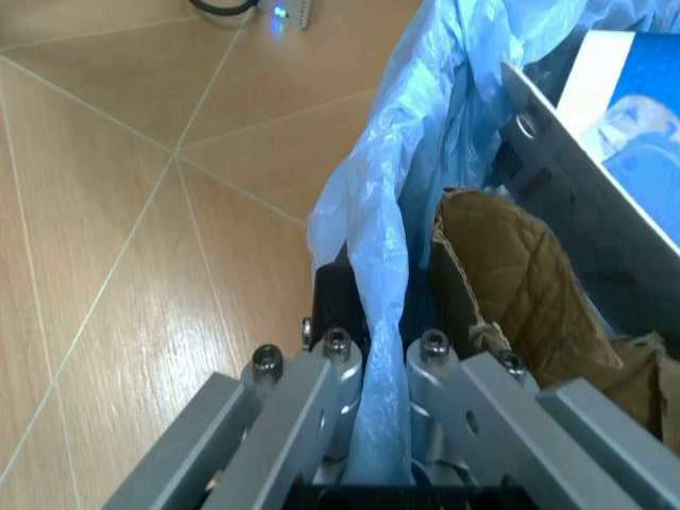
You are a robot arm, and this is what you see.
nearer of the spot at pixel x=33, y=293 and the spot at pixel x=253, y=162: the spot at pixel x=33, y=293
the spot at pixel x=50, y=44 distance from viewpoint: 39 centimetres
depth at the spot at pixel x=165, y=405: 32 centimetres
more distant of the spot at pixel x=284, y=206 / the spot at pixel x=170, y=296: the spot at pixel x=284, y=206
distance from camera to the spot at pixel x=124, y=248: 35 centimetres
